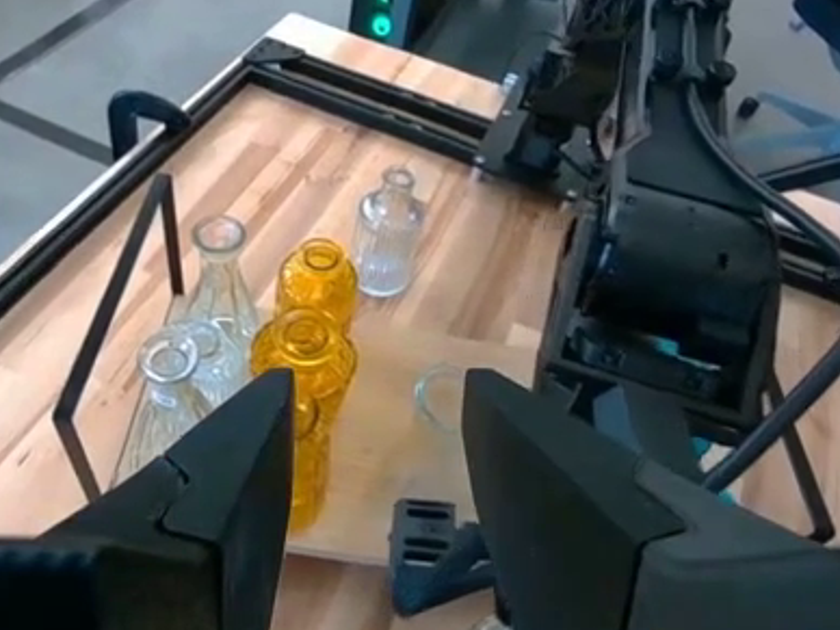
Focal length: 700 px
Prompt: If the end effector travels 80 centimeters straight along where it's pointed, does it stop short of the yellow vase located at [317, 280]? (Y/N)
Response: N

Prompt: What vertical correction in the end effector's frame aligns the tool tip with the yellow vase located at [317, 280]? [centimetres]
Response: down: 12.0 centimeters

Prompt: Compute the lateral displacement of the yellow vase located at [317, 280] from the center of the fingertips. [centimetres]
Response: left: 1.7 centimeters

